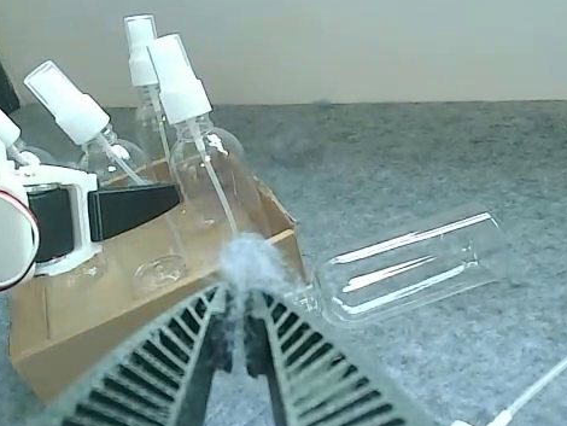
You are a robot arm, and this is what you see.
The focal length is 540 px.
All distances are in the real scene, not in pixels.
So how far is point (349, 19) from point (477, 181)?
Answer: 18.7 cm
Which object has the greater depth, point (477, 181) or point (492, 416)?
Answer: Point (477, 181)
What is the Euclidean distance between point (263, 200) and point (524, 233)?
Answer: 15.2 cm
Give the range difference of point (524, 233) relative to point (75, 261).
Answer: 6.2 cm
